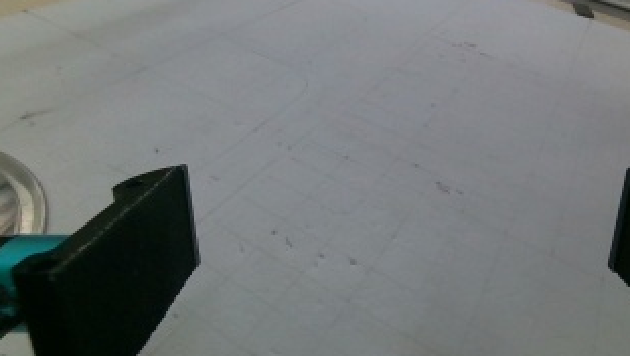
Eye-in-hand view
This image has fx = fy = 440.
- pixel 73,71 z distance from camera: 294 millimetres
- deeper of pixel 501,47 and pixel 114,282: Pixel 501,47
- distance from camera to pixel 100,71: 297 millimetres
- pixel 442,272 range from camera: 195 millimetres
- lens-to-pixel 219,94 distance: 290 millimetres
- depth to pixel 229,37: 352 millimetres
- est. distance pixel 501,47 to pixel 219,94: 268 millimetres
